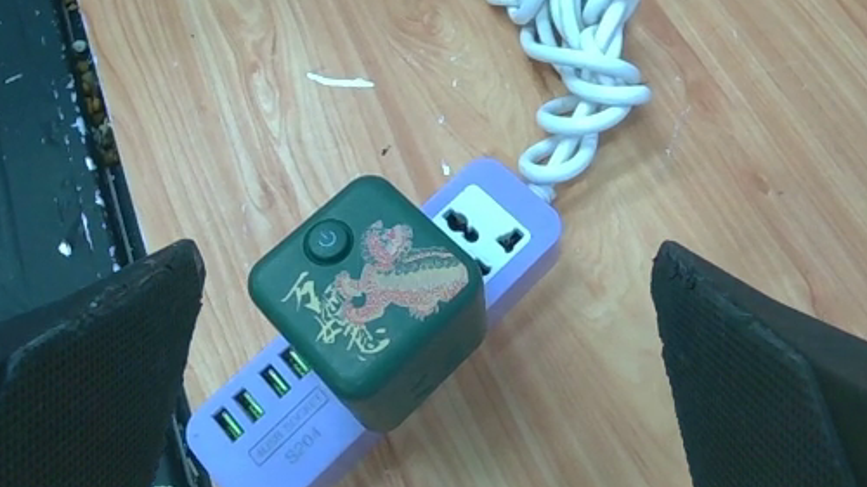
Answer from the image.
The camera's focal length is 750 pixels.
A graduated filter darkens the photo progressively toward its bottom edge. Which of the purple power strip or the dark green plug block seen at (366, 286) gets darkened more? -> the purple power strip
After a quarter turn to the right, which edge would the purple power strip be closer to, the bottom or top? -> top
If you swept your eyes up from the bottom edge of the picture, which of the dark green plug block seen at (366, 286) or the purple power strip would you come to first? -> the purple power strip
